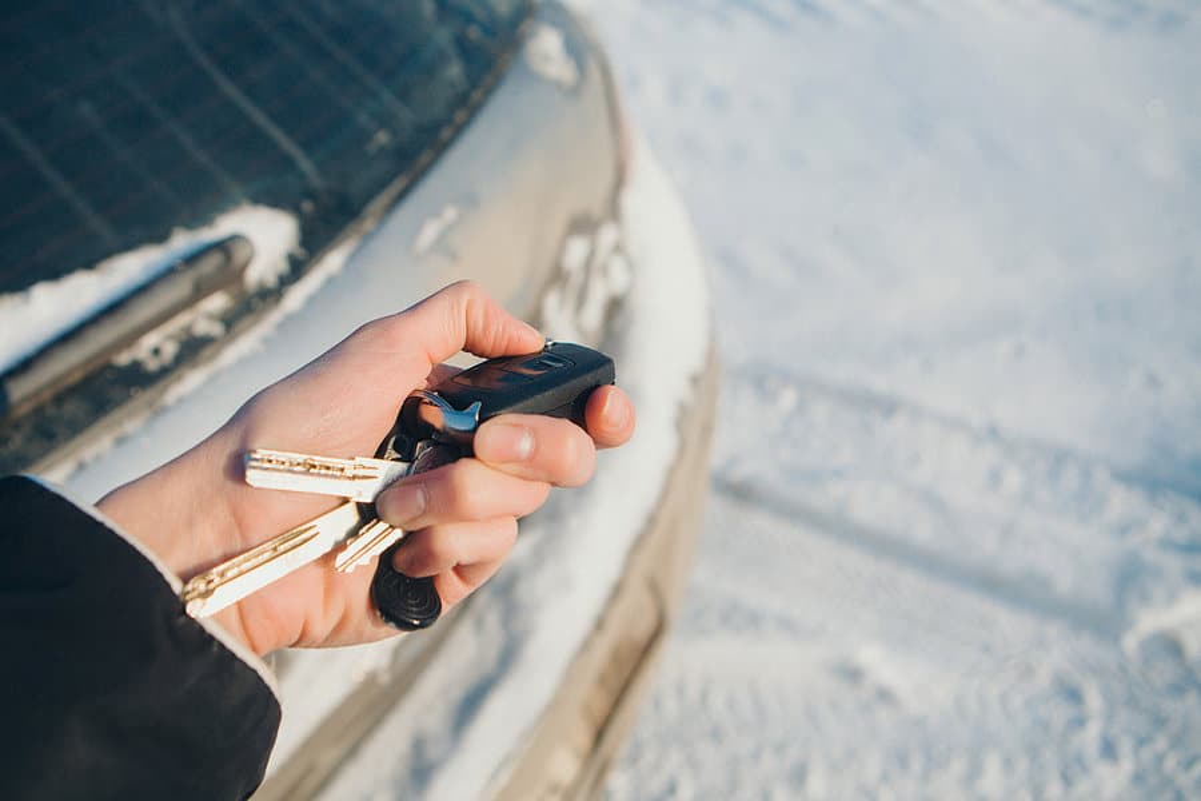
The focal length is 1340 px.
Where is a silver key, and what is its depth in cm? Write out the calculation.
Position in the image: (268, 561)
Opposite edges: (184, 606), (359, 514)
Span in the image = √((359 − 184)² + (606 − 514)²) = 198 px
True span ≈ 5.5 cm
Distance from the camera = focal length × true span ÷ span in the image = 1340 × 5.5 ÷ 198 = 37.2 cm
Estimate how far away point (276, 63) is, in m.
0.556
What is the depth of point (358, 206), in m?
0.541
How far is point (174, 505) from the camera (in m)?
0.401
